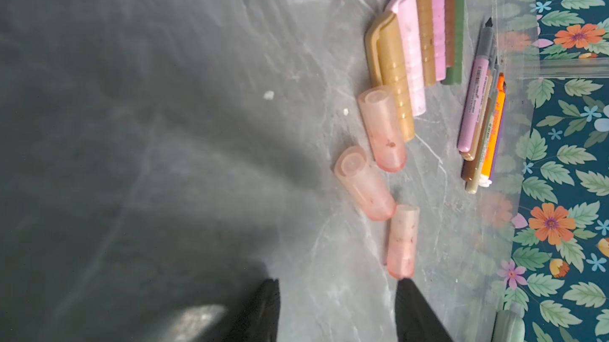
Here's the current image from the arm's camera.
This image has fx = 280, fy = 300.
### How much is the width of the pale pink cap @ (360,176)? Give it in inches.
0.6 inches

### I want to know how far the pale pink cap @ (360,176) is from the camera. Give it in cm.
11.3 centimetres

